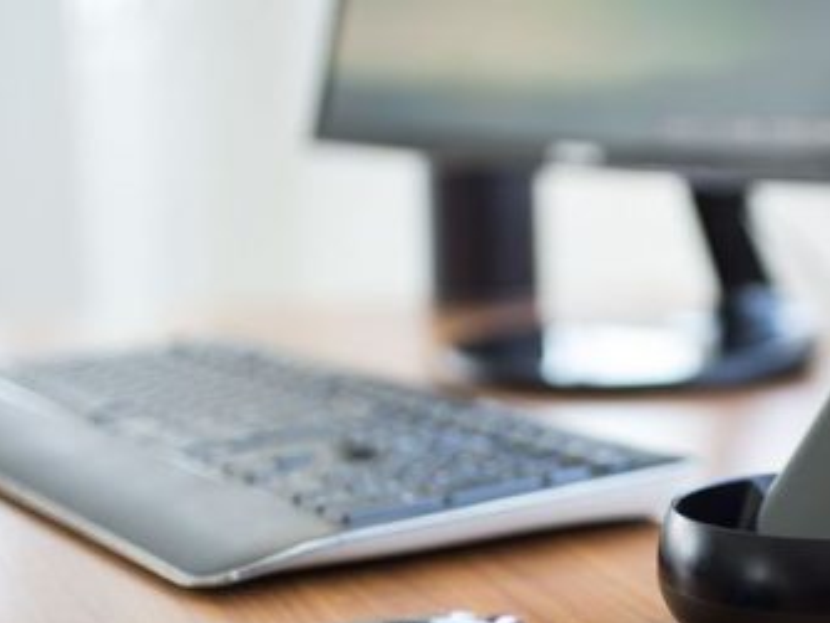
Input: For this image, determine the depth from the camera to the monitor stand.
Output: 1.26 metres
